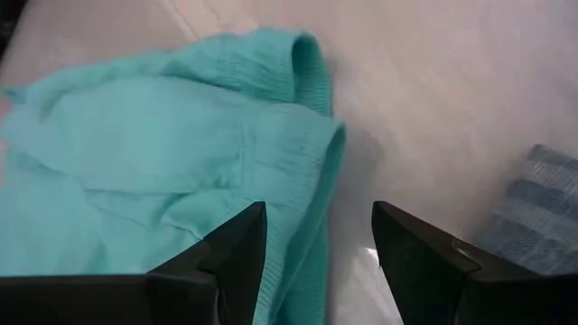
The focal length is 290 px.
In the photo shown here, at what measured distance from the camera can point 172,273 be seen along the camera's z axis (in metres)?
0.06

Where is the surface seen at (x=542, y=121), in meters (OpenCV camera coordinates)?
(0.104, -0.018, 0.120)

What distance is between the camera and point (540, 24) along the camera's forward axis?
0.12 m

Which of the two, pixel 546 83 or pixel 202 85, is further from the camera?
pixel 202 85

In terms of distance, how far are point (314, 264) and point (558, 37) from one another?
148mm

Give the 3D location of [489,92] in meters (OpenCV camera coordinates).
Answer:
(0.089, -0.033, 0.130)

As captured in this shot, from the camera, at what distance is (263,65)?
0.535ft

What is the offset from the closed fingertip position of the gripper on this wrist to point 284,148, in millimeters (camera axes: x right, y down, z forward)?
(-13, -28, 37)

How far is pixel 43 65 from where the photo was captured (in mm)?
355

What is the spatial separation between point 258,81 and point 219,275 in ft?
0.43

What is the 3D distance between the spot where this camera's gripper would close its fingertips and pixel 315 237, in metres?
0.05

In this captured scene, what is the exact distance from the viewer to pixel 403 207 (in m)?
0.15

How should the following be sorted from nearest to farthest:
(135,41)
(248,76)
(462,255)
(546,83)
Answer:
1. (462,255)
2. (546,83)
3. (248,76)
4. (135,41)

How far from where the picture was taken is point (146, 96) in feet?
0.63

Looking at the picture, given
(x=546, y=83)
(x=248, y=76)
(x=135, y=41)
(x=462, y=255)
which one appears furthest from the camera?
(x=135, y=41)

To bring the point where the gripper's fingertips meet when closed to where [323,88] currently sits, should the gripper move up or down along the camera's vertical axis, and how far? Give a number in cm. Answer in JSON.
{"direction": "up", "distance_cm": 6.2}

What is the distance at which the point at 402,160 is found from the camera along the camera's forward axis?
0.484ft

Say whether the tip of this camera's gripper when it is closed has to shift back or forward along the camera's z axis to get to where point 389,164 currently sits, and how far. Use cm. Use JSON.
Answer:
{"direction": "forward", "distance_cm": 4.1}

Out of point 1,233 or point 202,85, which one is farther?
point 1,233

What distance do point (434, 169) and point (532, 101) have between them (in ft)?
0.15

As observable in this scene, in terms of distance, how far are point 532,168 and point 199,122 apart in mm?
163

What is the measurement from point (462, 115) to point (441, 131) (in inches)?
0.46

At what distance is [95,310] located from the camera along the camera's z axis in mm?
37

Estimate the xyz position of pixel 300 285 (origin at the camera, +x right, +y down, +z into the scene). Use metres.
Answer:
(0.005, 0.063, 0.153)

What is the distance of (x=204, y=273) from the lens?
59mm

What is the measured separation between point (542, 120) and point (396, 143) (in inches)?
2.33

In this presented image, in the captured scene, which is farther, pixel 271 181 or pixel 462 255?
pixel 271 181
